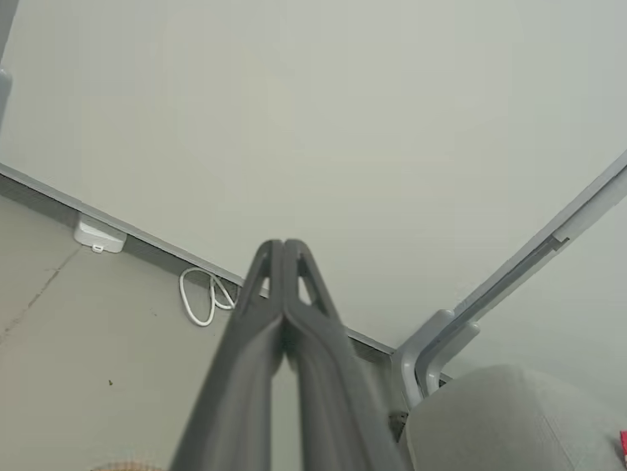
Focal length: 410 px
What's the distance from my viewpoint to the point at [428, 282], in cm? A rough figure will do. 87
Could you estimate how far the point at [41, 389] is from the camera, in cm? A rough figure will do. 53
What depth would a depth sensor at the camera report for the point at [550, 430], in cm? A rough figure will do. 55
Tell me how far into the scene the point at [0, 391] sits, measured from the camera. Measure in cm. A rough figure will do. 50
